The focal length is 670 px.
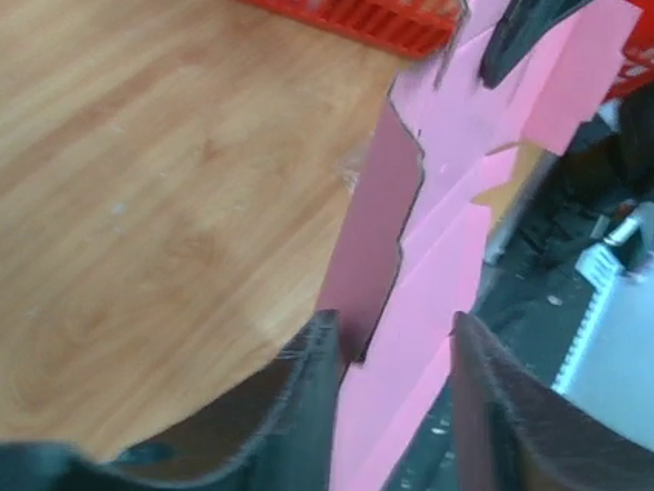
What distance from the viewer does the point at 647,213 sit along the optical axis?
2.161 ft

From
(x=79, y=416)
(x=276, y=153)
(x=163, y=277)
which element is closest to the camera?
(x=79, y=416)

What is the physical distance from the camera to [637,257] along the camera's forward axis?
633mm

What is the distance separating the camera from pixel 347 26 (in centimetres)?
53.2

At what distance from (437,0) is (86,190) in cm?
28.1

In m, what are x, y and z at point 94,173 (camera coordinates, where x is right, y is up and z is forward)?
(-0.141, 0.045, 0.426)

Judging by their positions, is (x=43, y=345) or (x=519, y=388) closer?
(x=519, y=388)

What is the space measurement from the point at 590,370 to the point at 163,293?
0.366 m

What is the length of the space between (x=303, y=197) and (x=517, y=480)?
425mm

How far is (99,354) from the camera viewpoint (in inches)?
15.49

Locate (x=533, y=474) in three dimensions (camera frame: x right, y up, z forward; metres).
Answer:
(0.021, -0.024, 0.067)

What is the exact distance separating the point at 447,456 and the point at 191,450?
42.4cm

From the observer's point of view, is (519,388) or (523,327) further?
(523,327)

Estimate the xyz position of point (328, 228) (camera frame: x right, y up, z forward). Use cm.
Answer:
(0.3, 1.2, 49.0)

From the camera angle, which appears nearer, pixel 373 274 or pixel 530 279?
pixel 373 274

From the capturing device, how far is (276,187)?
48.1 cm

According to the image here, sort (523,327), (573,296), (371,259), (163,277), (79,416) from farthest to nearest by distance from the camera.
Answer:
1. (573,296)
2. (523,327)
3. (163,277)
4. (79,416)
5. (371,259)

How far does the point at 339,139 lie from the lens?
51.9 cm

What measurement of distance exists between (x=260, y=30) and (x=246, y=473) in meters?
0.490

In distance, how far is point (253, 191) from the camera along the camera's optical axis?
471 millimetres

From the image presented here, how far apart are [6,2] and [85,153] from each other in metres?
0.107

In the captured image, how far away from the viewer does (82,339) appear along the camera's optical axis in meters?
0.391

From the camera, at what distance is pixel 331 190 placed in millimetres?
502
